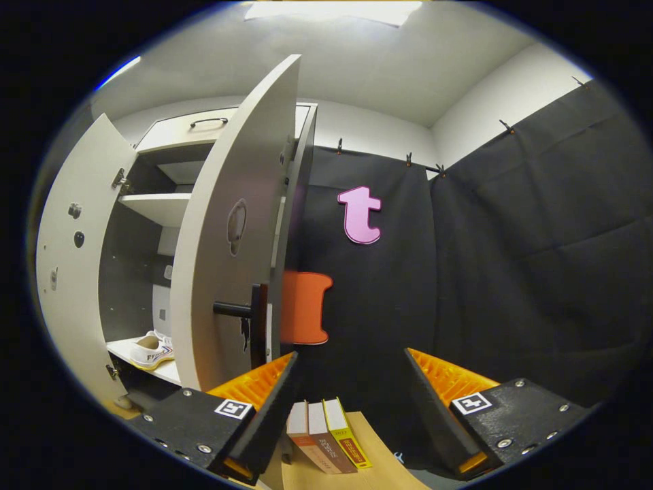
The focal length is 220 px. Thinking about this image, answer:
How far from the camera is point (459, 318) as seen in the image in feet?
2.161

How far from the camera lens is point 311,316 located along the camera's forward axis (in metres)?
0.723

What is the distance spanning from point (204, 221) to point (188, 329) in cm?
7.2

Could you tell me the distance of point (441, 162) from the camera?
1.439 metres

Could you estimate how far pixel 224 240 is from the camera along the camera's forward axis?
0.150m

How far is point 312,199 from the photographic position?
85.0 cm

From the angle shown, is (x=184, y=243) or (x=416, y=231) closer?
(x=184, y=243)

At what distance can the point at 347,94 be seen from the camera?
57.54 inches

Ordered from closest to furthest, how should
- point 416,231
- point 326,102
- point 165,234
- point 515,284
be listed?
point 515,284
point 165,234
point 416,231
point 326,102

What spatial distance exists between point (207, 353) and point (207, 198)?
0.113 meters

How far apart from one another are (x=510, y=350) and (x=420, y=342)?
0.367m

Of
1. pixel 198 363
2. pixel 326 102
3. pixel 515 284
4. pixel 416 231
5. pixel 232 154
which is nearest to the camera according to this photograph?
pixel 198 363

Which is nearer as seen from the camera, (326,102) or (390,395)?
(390,395)

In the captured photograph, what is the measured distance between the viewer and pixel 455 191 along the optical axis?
2.749 ft

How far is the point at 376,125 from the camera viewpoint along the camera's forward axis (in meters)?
1.531

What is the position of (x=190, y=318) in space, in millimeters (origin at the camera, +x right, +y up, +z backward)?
(-79, -46, -99)

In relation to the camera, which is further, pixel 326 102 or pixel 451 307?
pixel 326 102

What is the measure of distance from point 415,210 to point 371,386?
847mm

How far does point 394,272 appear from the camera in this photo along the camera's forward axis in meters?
0.790

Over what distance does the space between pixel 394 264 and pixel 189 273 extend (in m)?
0.775

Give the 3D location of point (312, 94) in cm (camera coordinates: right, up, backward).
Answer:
(-16.7, 151.7, -150.3)

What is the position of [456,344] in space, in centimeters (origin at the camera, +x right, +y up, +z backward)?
(47.8, -42.5, -62.5)

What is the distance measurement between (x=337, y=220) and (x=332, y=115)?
51.23 inches
